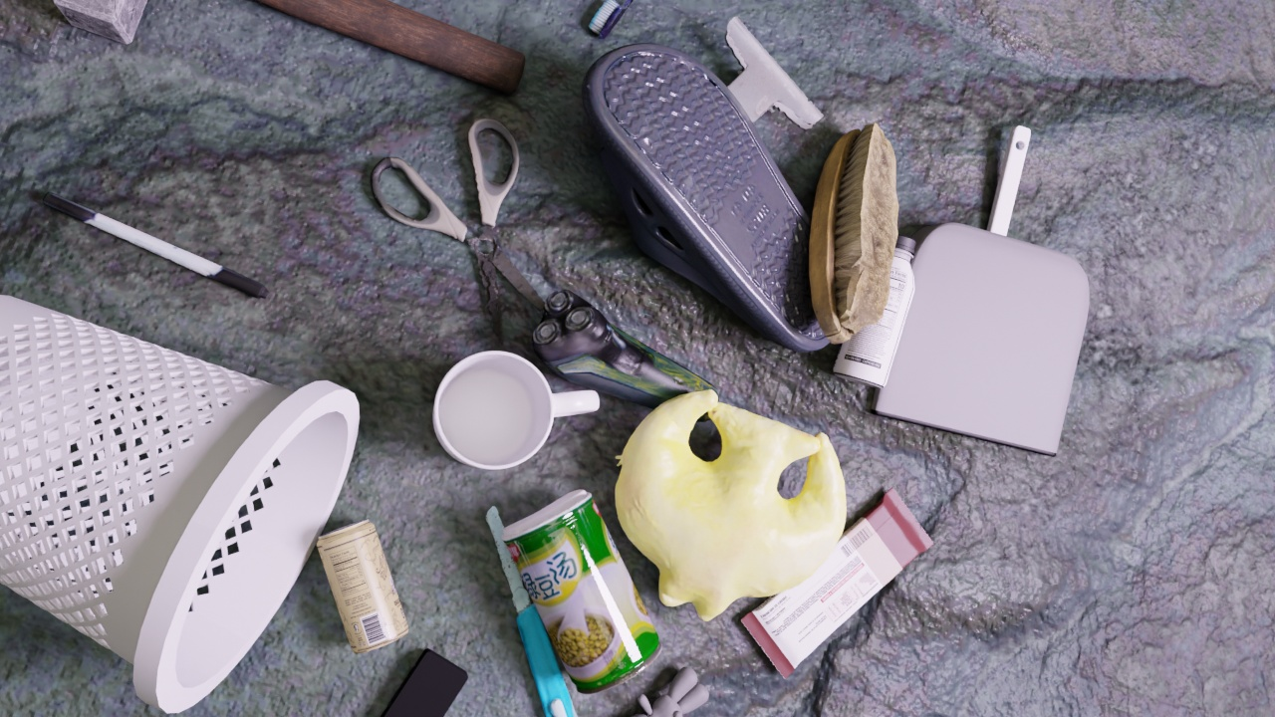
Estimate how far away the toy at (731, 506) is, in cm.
64.7
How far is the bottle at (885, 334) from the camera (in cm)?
69.7
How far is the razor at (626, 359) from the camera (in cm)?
64.7
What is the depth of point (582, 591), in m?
0.588
